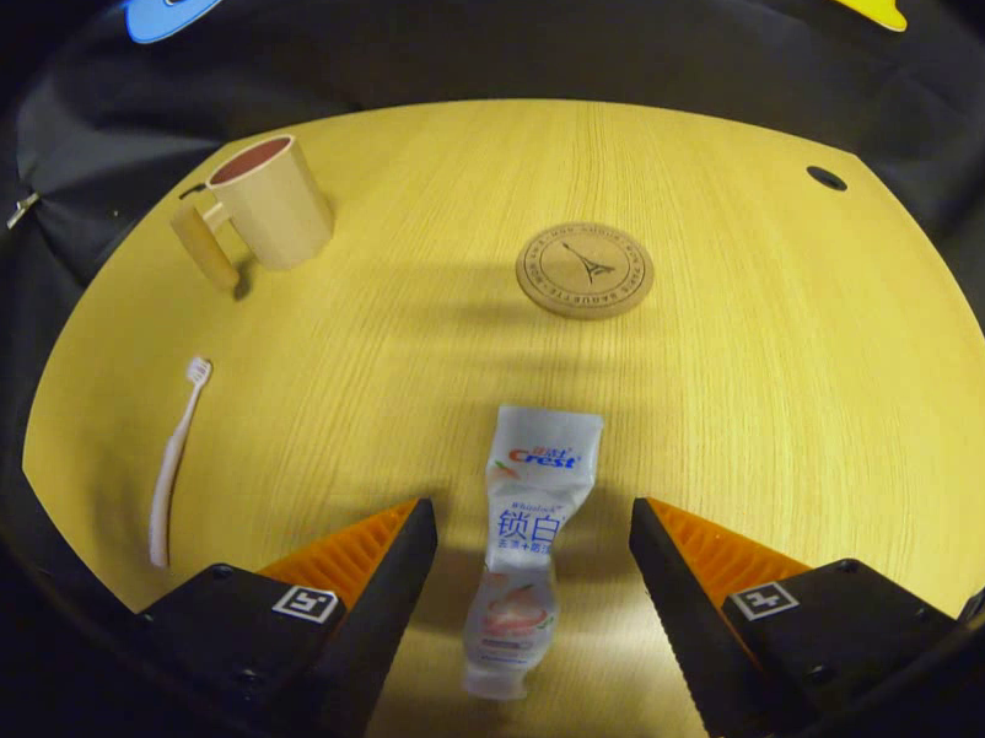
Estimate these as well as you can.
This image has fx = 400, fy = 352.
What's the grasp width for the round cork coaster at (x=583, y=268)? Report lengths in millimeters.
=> 89
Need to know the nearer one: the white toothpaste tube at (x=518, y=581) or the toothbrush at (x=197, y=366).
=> white toothpaste tube
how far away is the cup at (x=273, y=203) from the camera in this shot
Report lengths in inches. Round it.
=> 9
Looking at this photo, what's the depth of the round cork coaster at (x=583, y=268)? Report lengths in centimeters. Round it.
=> 25
